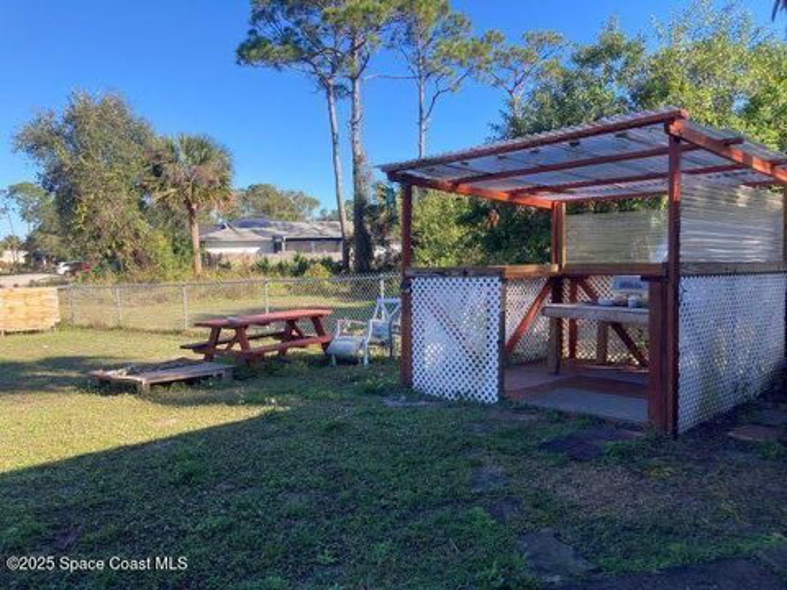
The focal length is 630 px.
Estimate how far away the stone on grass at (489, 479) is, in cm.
434.0
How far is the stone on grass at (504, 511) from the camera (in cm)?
379.7
